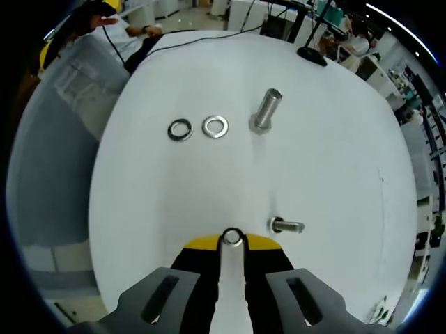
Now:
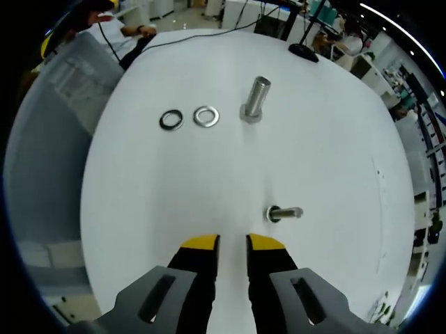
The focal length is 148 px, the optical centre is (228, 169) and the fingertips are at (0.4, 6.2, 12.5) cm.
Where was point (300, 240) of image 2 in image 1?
[301, 248]
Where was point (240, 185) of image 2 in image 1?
[247, 197]
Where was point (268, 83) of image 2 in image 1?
[280, 96]
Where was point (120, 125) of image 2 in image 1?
[127, 134]
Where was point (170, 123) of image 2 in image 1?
[178, 133]
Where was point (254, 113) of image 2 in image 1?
[263, 124]
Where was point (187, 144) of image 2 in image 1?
[194, 154]
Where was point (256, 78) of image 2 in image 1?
[268, 91]
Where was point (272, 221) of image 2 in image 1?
[275, 231]
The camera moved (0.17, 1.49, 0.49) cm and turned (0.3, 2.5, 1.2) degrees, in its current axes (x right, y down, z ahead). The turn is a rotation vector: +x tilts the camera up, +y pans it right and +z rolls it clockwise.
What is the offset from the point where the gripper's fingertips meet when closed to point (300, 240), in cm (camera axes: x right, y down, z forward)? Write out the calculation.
Match in image 1: (301, 248)
Lens distortion: too large to triangulate
Depth by eye ≈ 15.4 cm
Right of the camera ≈ 9.0 cm
Down from the camera ≈ 8.8 cm
Offset = (right, down, depth) - fingertips = (9.0, 8.8, 15.4) - (0.4, 6.2, 12.5) = (8.6, 2.6, 2.9) cm
If I closed now, would that point be between the fingertips? no
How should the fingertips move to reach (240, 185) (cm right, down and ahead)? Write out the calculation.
Match in image 1: (247, 197)
Lens distortion: small
Corrected for the turn = (247, 197) rotated by (-0.3, -2.5, -1.2) degrees = (241, 197)
Parallax in y = 197 - 185 = 12 px
Pixels from centre = 197 - 169 = 28 px
Depth = (focal length × move down - pixels from centre × move ahead) / parallax = (148 × 1.49 - 28 × 0.49) / 12 = (220.52 - 13.72) / 12 = 206.8 / 12 = 17.2 cm
Right of the camera = (x - centre x) × depth / focal length = (240 - 228) × 17.2 / 148 = 1.4 cm
Down from the camera = (y - centre y) × depth / focal length = (185 - 169) × 17.2 / 148 = 1.9 cm
Offset = (right, down, depth) - fingertips = (1.4, 1.9, 17.2) - (0.4, 6.2, 12.5) = (1.0, -4.3, 4.7) cm
If I closed now, would that point be between the fingertips? no
